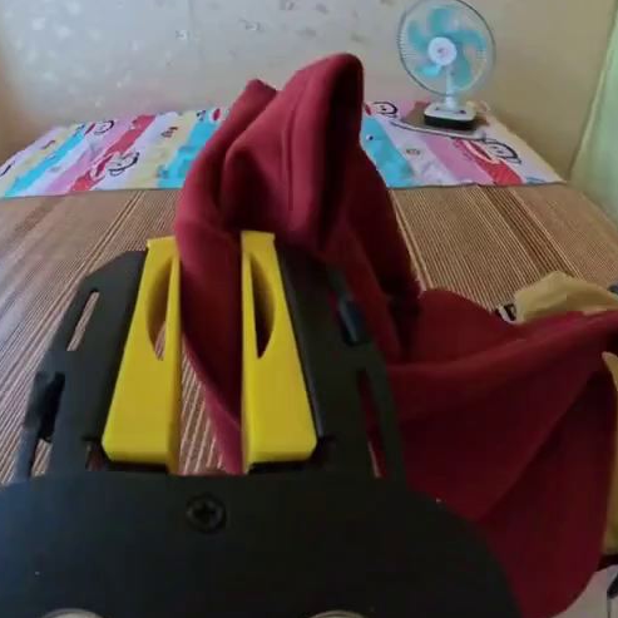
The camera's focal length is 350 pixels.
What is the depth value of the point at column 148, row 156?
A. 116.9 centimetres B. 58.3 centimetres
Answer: A.
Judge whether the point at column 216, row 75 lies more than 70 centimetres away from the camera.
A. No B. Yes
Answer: B.
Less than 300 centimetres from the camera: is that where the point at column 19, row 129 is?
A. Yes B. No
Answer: A.
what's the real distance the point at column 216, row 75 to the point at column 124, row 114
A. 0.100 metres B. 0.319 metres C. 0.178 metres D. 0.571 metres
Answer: D.
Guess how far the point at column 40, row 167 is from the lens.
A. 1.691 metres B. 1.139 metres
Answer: B.
